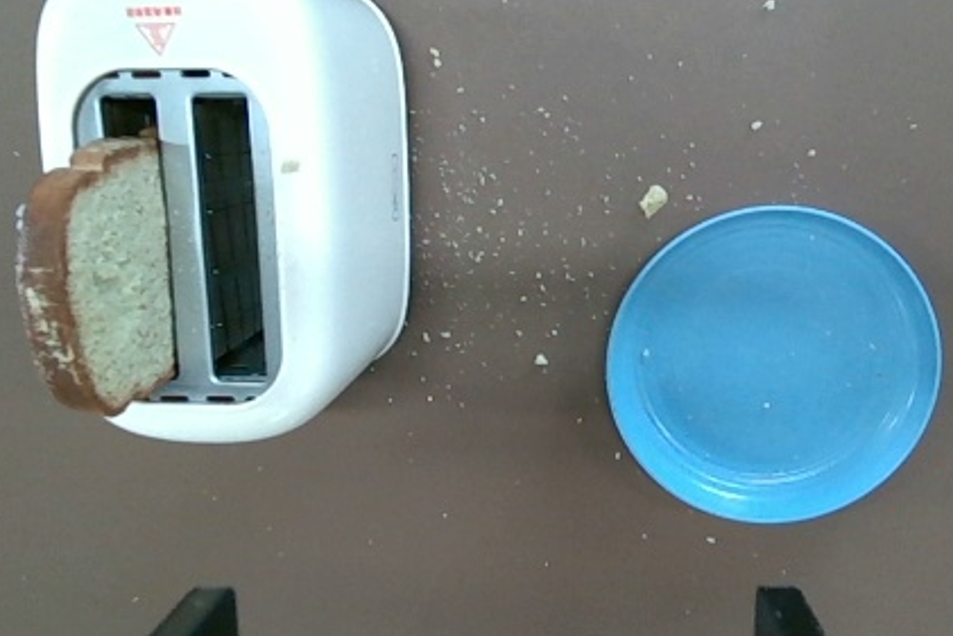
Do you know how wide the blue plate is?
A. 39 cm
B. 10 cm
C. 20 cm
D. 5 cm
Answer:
C
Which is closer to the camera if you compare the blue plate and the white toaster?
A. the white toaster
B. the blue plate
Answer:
A
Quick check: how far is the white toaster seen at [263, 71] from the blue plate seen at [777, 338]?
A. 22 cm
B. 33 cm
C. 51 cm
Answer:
B
